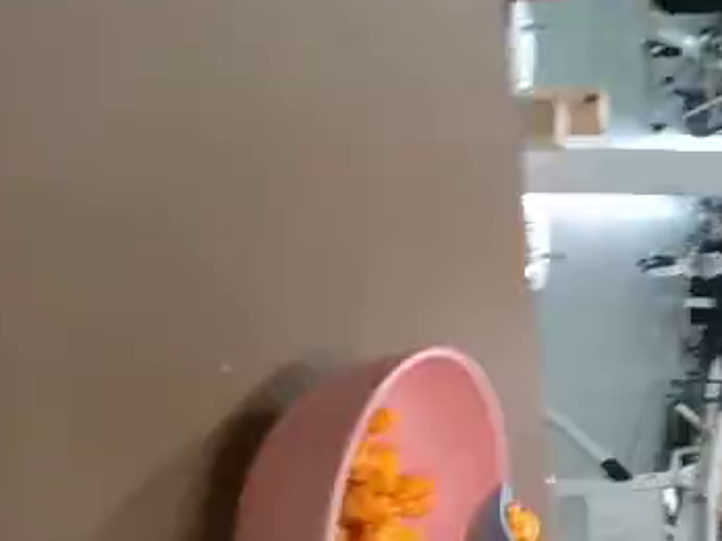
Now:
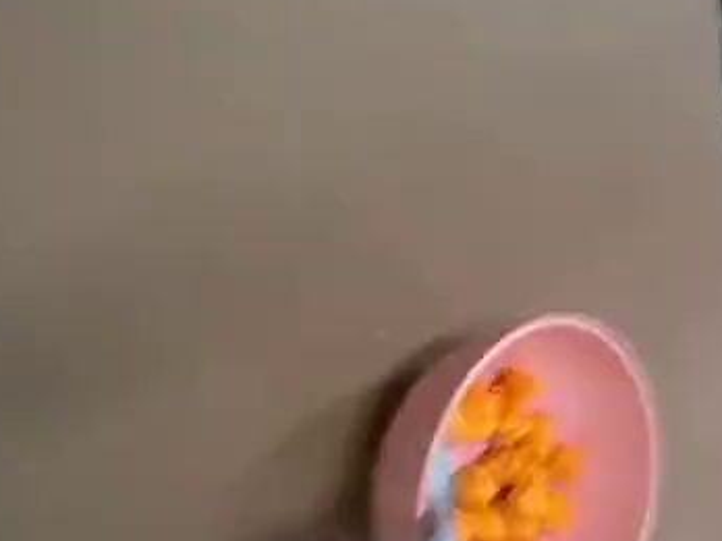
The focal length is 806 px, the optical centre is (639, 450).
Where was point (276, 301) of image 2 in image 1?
[120, 341]
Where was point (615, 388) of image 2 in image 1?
[468, 416]
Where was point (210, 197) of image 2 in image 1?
[44, 220]
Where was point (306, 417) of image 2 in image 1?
[154, 473]
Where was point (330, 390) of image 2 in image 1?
[179, 439]
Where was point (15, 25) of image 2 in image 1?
out of view
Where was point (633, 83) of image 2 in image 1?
[443, 97]
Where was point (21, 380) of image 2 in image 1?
out of view
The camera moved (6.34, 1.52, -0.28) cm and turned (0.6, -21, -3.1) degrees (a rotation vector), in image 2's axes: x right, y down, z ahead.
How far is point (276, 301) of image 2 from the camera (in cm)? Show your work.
In image 1: (120, 341)
Lens distortion: small
With the camera's turn undone = (120, 341) rotated by (-0.6, 21, 3.1) degrees = (476, 348)
Parallax in x = 476 - 276 = 200 px
Pixels from centre = 476 - 639 = -163 px
Depth = (focal length * move right - pixels from centre * move ahead) / parallax = (806 * 6.34 - (-163) * (-0.28)) / 200 = (5110.04 - 45.64) / 200 = 5064.4 / 200 = 25.3 cm
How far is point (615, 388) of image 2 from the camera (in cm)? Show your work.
In image 1: (468, 416)
Lens distortion: small
With the camera's turn undone = (468, 416) rotated by (-0.6, 21, 3.1) degrees = (769, 424)
Parallax in x = 769 - 615 = 154 px
Pixels from centre = 769 - 639 = 130 px
Depth = (focal length * move right - pixels from centre * move ahead) / parallax = (806 * 6.34 - 130 * (-0.28)) / 154 = (5110.04 - (-36.4)) / 154 = 5146.44 / 154 = 33.4 cm
